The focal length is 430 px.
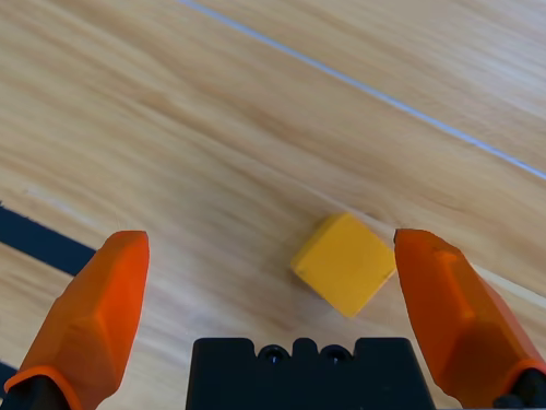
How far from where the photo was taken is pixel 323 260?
21.0 centimetres

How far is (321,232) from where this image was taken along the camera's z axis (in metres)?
0.225

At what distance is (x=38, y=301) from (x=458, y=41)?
290 millimetres

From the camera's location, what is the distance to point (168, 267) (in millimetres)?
245

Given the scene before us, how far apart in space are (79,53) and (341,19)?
0.155 metres

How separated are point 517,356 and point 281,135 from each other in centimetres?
18.3

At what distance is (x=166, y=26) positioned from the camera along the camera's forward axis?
25.2 centimetres

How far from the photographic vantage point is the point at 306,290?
0.815 ft

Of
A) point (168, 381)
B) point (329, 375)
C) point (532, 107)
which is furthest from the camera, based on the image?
point (532, 107)

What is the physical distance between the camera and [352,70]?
25.7 cm

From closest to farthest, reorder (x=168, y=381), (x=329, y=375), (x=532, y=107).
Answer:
(x=329, y=375) < (x=168, y=381) < (x=532, y=107)

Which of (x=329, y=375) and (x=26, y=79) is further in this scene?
(x=26, y=79)

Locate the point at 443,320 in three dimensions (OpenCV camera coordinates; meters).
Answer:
(0.045, 0.031, 0.113)

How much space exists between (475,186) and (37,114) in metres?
0.261

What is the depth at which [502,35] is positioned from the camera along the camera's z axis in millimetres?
263

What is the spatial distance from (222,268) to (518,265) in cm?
17.5

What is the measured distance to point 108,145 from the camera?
0.246 metres

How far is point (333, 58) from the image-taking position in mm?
256

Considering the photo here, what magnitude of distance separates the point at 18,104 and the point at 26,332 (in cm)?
13.3

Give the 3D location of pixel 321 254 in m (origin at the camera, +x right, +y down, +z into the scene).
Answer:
(0.024, 0.024, 0.210)

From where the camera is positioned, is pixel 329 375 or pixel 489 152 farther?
pixel 489 152

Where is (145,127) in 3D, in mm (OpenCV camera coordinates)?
(-74, -45, 248)
